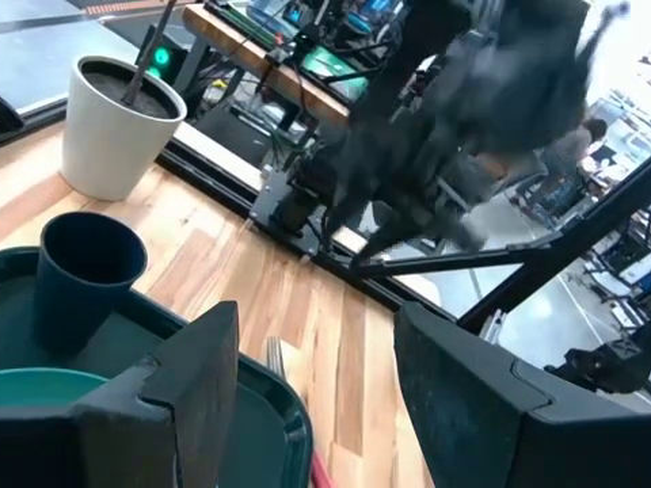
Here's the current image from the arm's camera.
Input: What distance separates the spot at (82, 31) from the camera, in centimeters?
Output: 271.1 cm
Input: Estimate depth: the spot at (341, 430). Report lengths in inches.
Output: 19.6 in
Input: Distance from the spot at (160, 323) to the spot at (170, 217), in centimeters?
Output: 19.7 cm
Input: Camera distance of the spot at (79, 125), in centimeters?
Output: 45.9 cm
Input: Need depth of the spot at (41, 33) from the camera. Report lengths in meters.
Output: 2.395 m
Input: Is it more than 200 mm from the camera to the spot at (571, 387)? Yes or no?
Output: No
